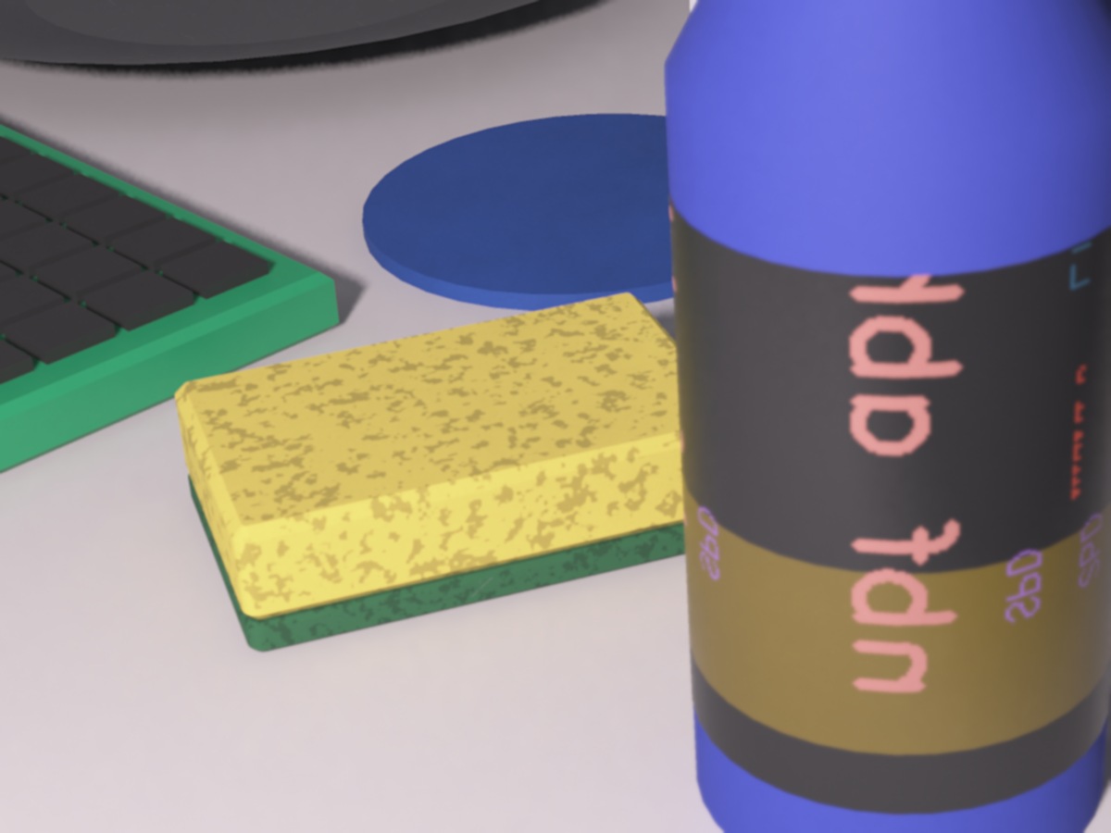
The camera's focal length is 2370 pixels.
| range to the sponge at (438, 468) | 40 centimeters |
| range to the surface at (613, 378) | 42 centimeters |
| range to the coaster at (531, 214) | 54 centimeters |
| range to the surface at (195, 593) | 42 centimeters |
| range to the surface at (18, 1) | 70 centimeters |
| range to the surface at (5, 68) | 66 centimeters |
